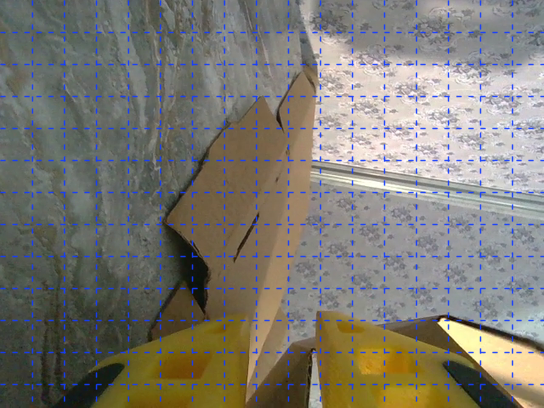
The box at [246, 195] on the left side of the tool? yes
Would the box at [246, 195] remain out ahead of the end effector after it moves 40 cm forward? no
